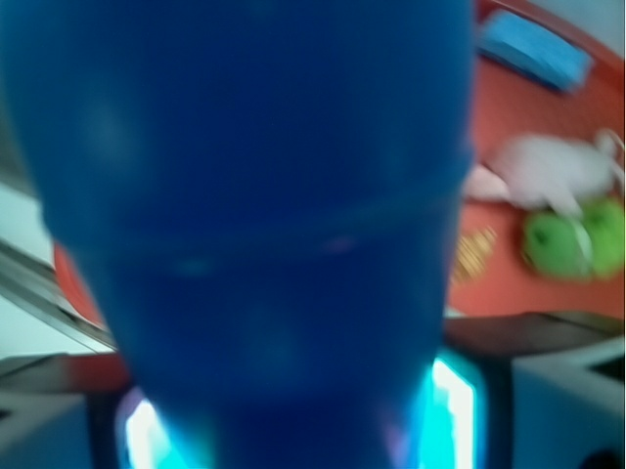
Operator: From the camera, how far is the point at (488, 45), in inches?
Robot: 7.2 inches
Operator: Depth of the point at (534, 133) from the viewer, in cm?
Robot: 18.5 centimetres
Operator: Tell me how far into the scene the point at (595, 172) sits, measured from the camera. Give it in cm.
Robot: 15.8 centimetres
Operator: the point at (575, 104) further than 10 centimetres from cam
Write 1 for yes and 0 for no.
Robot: 1
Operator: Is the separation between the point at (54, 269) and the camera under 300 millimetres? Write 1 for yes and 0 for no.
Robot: 1
